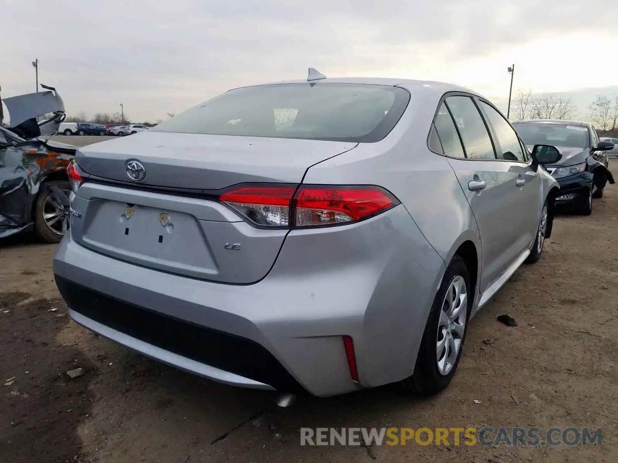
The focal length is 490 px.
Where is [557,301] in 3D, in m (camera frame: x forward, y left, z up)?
(3.92, -1.97, -0.56)

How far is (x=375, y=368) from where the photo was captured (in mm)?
1941

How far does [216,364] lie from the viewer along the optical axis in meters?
1.88

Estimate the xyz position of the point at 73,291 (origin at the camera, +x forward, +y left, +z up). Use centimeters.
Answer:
(231, 110, -28)

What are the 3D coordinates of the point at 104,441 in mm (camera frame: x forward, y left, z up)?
(2174, 898, -922)

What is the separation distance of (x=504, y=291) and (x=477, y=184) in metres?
1.89

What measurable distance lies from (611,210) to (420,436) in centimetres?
822

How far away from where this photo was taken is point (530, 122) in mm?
8914

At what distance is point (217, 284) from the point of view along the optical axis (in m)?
1.83

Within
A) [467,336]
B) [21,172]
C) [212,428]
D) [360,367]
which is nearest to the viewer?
[360,367]

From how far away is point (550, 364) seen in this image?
113 inches

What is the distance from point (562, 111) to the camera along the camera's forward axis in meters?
48.1

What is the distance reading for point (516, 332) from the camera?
3332 mm

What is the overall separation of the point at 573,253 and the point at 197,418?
15.5 feet

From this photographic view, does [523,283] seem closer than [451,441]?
No

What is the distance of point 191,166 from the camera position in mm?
1865

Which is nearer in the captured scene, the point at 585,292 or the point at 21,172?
the point at 585,292

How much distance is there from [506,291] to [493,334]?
0.99 meters

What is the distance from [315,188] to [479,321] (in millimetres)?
2263

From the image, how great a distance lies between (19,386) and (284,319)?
1743mm

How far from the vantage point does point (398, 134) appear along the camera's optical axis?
2.18m

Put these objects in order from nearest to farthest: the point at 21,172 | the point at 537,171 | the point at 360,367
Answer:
the point at 360,367 < the point at 537,171 < the point at 21,172

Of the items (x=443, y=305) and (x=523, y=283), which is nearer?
(x=443, y=305)
